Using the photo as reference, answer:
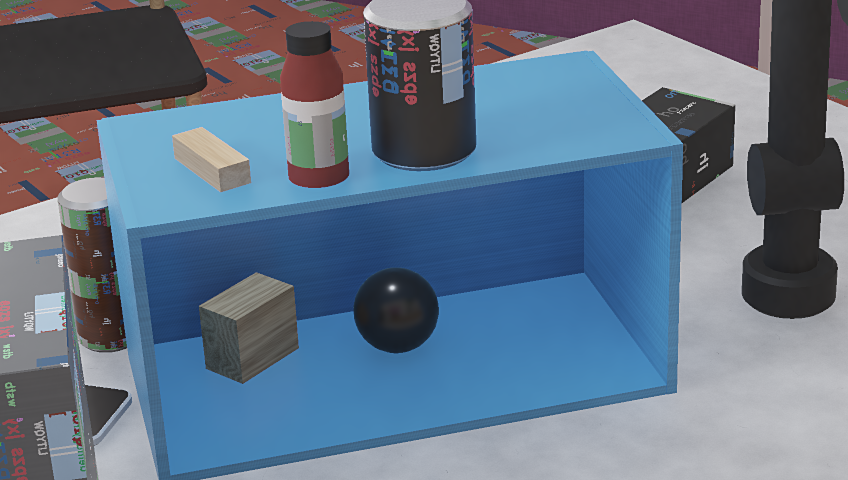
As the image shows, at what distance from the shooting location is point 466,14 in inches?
49.24

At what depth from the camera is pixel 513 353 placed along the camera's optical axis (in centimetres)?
144.6

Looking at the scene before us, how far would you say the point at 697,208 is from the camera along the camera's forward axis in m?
1.672

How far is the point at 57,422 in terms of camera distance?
107.7 centimetres

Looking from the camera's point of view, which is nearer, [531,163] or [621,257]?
[531,163]

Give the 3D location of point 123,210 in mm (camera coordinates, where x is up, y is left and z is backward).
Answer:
(20, 202, -1248)

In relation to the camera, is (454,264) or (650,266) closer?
(650,266)

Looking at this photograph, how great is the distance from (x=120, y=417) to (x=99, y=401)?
0.023m

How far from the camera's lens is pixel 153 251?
1.445 meters

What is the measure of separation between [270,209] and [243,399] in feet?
0.702

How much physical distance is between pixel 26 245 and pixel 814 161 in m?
0.615

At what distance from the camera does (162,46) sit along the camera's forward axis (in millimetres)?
3416

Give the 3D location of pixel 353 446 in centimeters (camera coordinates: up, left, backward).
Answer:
(-15.0, 5.1, -134.7)

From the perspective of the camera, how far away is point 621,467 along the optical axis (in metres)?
1.317

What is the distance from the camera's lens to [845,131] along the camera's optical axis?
180.6 centimetres

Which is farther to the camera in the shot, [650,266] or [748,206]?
[748,206]

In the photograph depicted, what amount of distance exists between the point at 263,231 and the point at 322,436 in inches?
7.58

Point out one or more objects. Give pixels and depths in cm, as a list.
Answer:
- can [420,82]: 124.9 cm
- block [249,327]: 141.1 cm
